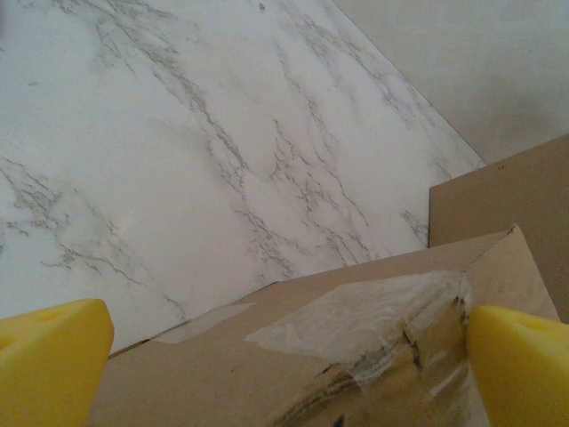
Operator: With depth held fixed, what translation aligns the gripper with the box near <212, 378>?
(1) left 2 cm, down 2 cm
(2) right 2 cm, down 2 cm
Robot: 1
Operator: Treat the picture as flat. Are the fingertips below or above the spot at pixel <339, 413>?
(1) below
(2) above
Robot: 2
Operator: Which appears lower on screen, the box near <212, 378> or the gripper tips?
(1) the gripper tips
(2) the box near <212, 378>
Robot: 2
